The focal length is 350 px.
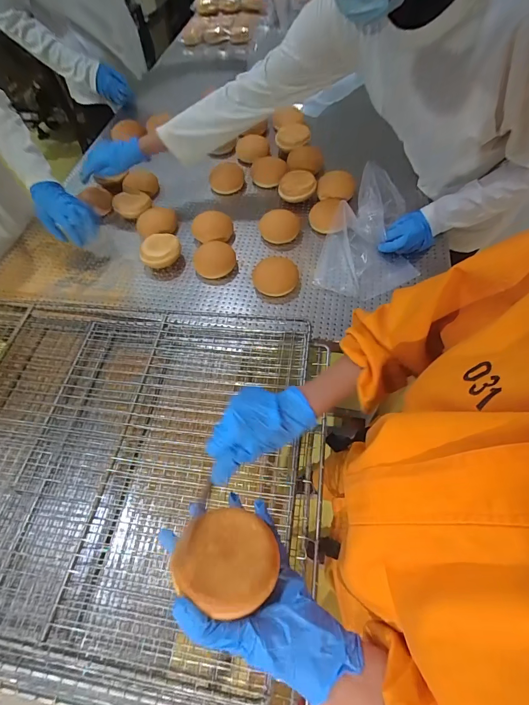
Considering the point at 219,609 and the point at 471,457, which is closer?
the point at 471,457

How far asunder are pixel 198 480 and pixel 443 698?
1.269ft

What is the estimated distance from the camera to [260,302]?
0.74 metres

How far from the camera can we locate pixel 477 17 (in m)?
0.46

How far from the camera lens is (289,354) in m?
0.63

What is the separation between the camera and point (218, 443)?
1.262 ft

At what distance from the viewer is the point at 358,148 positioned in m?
1.09

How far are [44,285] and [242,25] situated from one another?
1.45m

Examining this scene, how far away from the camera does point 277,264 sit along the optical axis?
0.77 metres

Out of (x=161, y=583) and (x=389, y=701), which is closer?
(x=389, y=701)

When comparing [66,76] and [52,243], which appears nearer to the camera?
[52,243]

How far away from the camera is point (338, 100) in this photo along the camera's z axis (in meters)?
1.11

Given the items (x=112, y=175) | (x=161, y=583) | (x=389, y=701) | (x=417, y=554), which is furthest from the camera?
(x=112, y=175)

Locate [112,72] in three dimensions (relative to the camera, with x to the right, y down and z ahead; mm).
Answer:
(-543, -999, 1233)

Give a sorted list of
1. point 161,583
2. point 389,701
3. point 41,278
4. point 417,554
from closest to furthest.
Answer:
point 417,554 → point 389,701 → point 161,583 → point 41,278

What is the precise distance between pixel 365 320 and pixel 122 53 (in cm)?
159.8

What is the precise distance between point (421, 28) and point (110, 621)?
0.93m

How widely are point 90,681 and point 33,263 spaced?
2.758 ft

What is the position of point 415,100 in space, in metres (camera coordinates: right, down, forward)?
(0.279, -0.465, 0.636)

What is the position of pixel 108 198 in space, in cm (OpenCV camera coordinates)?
(-41.7, -41.2, 92.7)

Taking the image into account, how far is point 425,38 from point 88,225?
0.73 metres

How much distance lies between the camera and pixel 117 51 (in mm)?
1303

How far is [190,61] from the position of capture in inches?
60.31
